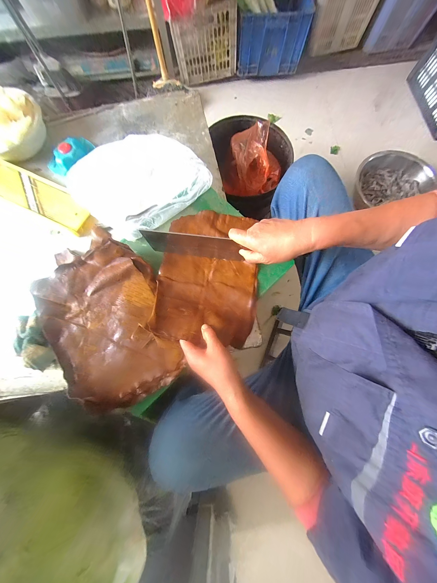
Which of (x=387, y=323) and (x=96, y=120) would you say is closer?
(x=387, y=323)

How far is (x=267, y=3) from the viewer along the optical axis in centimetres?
90.3

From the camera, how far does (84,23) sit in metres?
0.905

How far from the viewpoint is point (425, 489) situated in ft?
0.421

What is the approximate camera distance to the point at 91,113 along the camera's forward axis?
54.9cm

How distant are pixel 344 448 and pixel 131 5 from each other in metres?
1.692

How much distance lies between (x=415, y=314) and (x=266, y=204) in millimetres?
475

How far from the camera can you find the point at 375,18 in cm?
109.7

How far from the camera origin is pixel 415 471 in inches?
5.36

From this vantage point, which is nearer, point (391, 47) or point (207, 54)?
point (207, 54)

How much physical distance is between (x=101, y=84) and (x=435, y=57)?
1778 mm

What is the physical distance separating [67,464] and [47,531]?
0.312ft

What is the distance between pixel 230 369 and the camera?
31.8 cm

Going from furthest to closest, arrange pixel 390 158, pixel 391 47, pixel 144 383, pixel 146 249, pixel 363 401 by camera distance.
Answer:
1. pixel 391 47
2. pixel 390 158
3. pixel 146 249
4. pixel 144 383
5. pixel 363 401

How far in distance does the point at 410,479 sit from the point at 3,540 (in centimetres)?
46.7

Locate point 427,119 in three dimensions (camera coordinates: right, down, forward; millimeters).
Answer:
(1174, -964, 1081)

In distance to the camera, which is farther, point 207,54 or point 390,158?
point 207,54

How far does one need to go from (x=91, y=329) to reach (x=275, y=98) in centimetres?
157.2

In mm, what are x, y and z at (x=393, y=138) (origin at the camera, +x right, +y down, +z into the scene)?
(1085, -949, 1192)

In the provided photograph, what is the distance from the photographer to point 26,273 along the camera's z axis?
477 millimetres

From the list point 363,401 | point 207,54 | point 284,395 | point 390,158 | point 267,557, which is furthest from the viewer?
point 207,54

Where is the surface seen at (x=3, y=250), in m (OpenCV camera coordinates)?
(-0.554, -0.105, 0.496)

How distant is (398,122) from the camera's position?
1.146 m
